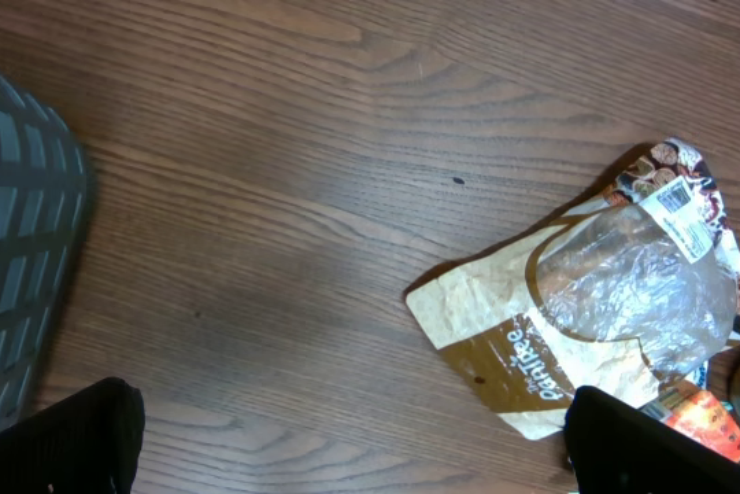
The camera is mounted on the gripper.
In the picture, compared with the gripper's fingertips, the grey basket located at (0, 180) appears higher.
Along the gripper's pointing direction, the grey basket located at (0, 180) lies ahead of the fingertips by 10 cm.
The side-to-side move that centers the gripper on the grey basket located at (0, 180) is 14 cm left.
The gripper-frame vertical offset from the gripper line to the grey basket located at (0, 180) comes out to 2 cm up.
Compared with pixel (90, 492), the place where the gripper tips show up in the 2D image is higher.
